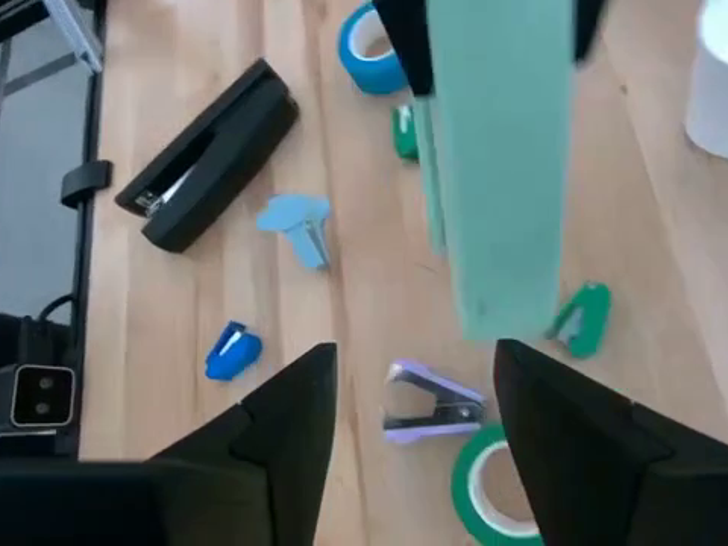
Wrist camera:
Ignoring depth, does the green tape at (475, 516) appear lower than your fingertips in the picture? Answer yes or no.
yes
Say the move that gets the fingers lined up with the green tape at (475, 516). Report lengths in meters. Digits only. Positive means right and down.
+0.040, +0.134
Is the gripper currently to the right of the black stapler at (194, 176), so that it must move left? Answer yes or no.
yes
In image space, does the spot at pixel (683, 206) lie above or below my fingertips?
above
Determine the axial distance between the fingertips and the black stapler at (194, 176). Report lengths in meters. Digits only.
0.257
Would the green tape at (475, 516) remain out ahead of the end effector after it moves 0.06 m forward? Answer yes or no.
yes
